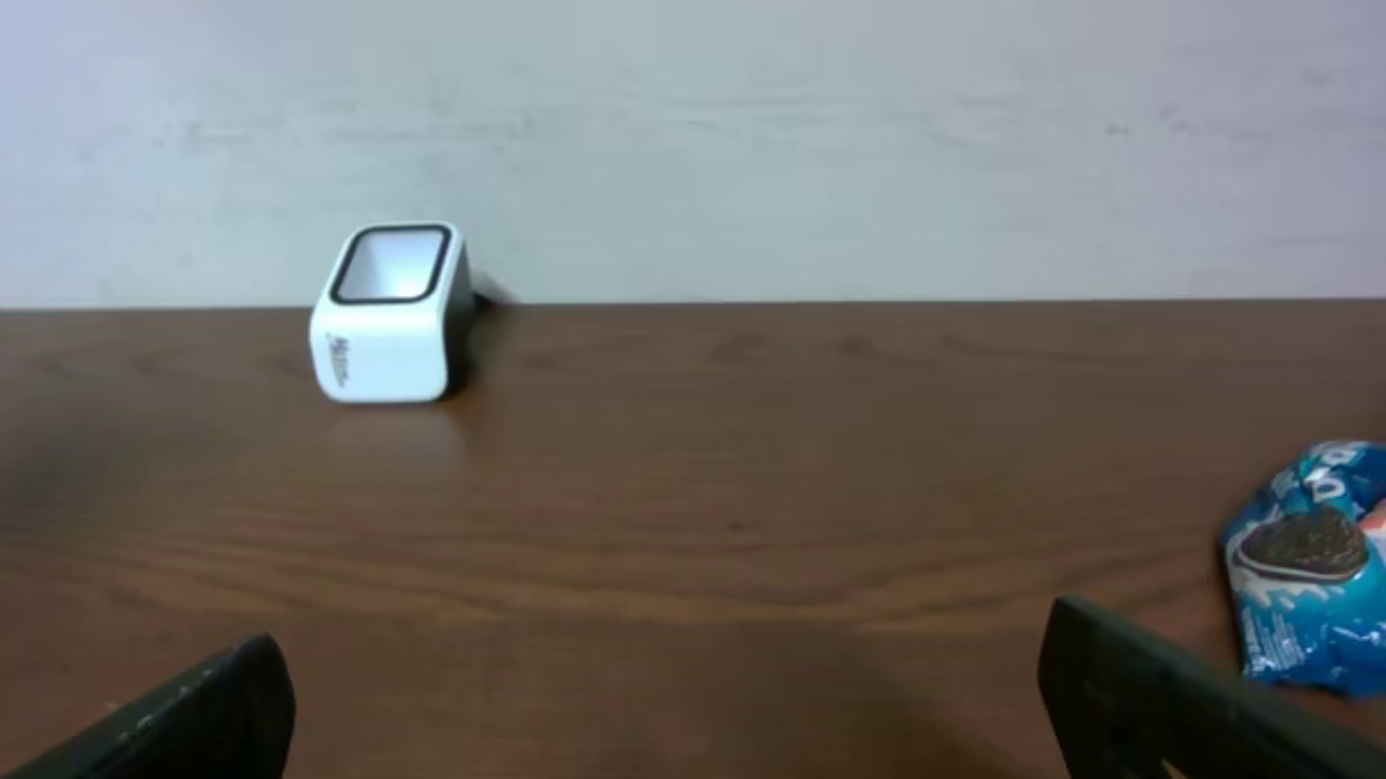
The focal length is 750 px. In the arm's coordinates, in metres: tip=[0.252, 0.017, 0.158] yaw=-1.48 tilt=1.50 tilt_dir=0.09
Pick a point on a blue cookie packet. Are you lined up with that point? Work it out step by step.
Blue cookie packet: pixel (1318, 564)
Going straight down, the gripper lands: below the picture
Error right in the picture ≈ 0.256 m
Error up in the picture ≈ 0.156 m
Picture right, in the arm's axes = (cos(yaw), sin(yaw)) = (cos(-1.48), sin(-1.48)) = (0.091, -0.996)
Picture up, in the arm's axes = (-sin(yaw), cos(yaw)) = (0.996, 0.091)
Move = error right · picture right + error up · picture up = 0.256 · (0.091, -0.996) + 0.156 · (0.996, 0.091) = (0.179, -0.241) m
New position = tip + move = (0.252, 0.017) + (0.179, -0.241) = (0.431, -0.224) m
Length of the move = √(0.179² + (-0.241)²) = 0.300 m
Lined up (within 0.02 m)? 0.300 ≥ 0.02, so no
